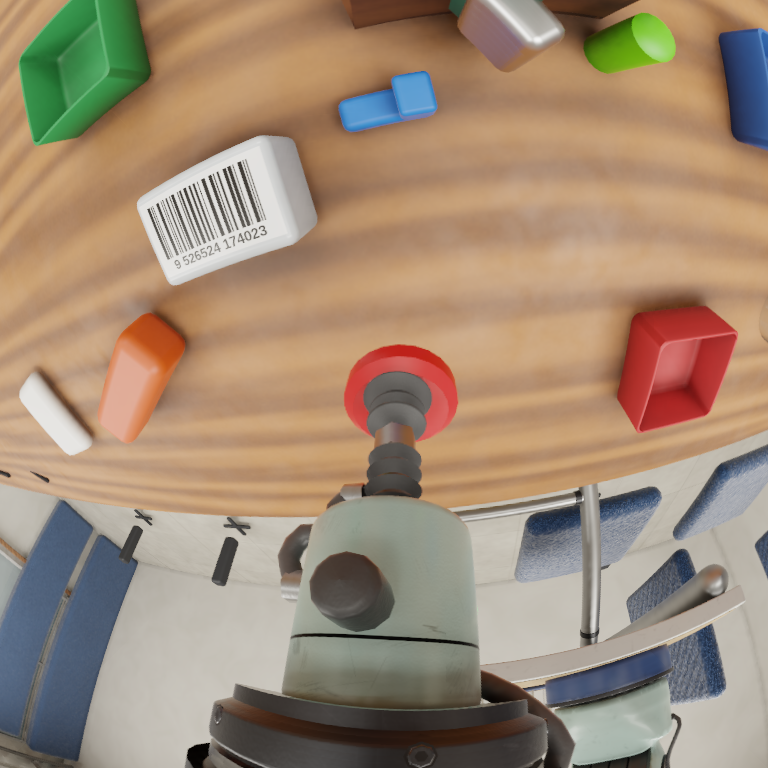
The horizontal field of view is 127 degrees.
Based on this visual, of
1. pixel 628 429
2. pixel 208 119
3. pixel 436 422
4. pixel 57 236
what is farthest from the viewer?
pixel 628 429

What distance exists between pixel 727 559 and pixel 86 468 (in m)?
3.993

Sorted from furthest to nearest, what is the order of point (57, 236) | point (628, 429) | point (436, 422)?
point (628, 429) → point (57, 236) → point (436, 422)

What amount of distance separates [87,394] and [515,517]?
1982 mm

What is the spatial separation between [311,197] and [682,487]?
102.92 inches

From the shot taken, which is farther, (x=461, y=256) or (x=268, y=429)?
(x=268, y=429)

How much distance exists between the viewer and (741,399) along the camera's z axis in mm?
253

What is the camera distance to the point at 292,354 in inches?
10.16

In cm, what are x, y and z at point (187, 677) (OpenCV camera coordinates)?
(-183.0, 273.4, 202.8)

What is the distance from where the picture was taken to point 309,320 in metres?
0.239

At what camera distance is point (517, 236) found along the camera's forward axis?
19.3 centimetres

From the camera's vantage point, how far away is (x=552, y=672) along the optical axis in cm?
23.5

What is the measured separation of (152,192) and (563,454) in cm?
39.2

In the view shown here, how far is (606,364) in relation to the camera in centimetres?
24.4

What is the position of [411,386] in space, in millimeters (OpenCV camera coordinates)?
(9, 1, 117)

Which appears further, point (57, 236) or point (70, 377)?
point (70, 377)

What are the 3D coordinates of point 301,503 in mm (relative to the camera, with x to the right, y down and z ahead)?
(-98, 142, 387)

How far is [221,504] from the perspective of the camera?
1.350 ft

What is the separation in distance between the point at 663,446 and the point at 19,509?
4.498 m

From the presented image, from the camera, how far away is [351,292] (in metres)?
0.225

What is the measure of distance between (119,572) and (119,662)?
1.120 metres

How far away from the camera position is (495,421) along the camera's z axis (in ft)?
0.945
